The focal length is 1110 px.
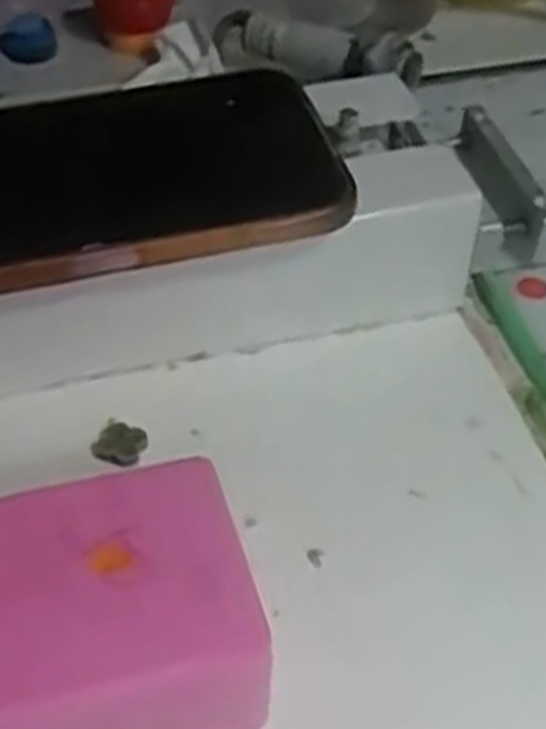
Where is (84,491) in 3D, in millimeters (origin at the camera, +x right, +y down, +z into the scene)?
(-44, 30, 255)

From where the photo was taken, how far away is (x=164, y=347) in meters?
0.330

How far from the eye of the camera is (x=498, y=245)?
0.347 m

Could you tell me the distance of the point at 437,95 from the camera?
1.412ft

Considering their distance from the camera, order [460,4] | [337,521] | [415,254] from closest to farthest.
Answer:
[337,521]
[415,254]
[460,4]

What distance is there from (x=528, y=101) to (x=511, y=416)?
0.153m

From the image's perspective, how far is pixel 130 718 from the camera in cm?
23.1

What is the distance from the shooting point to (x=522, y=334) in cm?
34.2

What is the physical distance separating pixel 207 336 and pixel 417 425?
0.223 feet

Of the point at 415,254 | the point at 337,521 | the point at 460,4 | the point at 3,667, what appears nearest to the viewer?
the point at 3,667

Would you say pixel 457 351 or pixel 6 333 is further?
pixel 457 351

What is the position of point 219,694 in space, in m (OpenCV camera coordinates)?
(-0.011, 0.071, 0.236)

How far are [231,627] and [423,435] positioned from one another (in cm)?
10.6

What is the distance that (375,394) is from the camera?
332mm

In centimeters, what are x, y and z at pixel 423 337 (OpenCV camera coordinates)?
(4.7, -0.8, 35.0)

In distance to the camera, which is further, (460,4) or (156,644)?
(460,4)

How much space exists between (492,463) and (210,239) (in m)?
0.102

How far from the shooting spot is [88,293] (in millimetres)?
305

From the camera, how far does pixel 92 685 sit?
22.3 cm

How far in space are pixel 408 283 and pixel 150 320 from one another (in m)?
0.080

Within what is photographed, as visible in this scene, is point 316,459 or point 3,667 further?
point 316,459

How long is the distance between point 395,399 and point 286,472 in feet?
0.134

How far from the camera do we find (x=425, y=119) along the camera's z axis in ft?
1.206
